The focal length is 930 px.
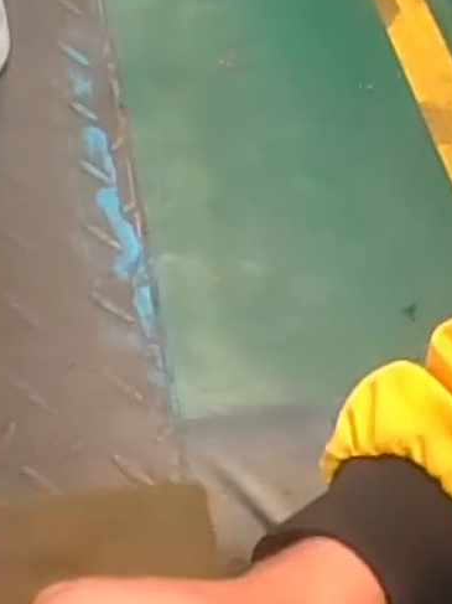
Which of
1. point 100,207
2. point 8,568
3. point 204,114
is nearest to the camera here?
point 8,568

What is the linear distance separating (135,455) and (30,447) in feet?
0.149

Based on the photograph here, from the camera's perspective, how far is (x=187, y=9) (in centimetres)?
153.1

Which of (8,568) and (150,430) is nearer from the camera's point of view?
(8,568)

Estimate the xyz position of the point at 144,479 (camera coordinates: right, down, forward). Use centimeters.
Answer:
(-3.5, 7.4, 39.4)

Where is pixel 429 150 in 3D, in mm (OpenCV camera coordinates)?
(304, -228, 1418)

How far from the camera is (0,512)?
14.09 inches

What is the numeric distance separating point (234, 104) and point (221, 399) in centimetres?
45.1

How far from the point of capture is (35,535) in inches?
14.27

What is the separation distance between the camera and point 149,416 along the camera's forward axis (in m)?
0.410

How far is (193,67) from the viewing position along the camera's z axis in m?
1.383

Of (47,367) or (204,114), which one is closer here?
(47,367)

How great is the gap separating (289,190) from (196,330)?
27.3 cm

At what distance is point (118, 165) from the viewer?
1.561 ft

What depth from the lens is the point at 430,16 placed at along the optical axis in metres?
1.504

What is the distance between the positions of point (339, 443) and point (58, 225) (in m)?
0.173

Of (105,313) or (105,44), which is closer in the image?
(105,313)

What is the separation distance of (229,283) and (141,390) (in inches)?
32.06

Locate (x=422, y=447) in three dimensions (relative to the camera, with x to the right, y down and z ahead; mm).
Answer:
(72, 53, 351)

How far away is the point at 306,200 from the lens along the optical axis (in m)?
1.329

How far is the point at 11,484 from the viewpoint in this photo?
388 millimetres

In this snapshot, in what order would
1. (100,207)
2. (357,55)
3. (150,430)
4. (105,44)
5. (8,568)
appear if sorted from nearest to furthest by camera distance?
(8,568) → (150,430) → (100,207) → (105,44) → (357,55)

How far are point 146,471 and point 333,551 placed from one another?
0.326ft
